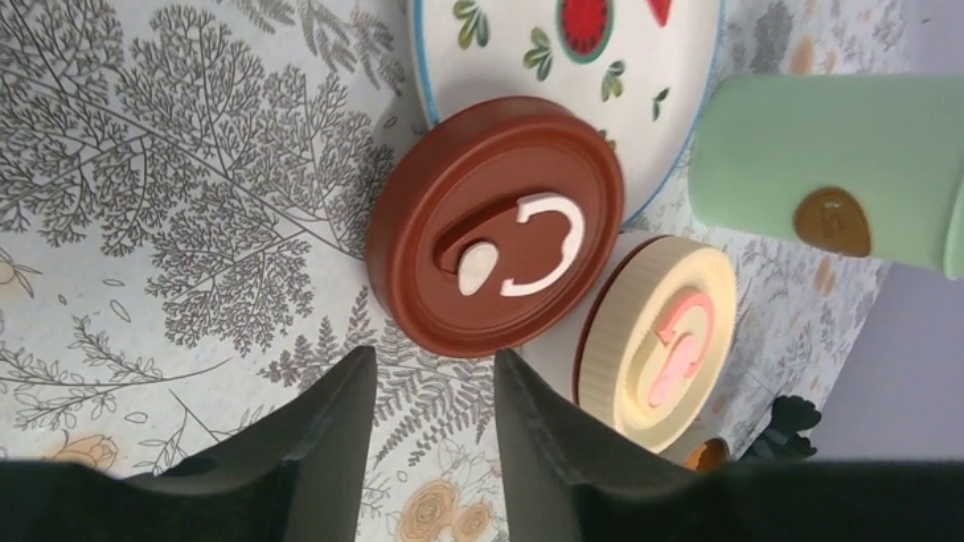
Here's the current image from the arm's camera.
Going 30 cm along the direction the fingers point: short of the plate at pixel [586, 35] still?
Nope.

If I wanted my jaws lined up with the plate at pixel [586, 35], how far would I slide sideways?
6.9 cm to the right.

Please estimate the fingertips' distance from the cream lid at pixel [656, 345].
Roughly 16.3 cm.

